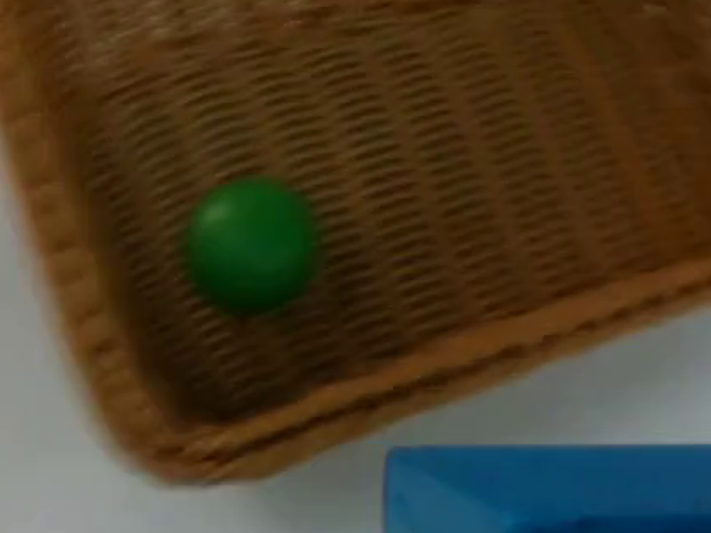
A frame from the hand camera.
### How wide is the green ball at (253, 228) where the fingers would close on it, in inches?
1.6

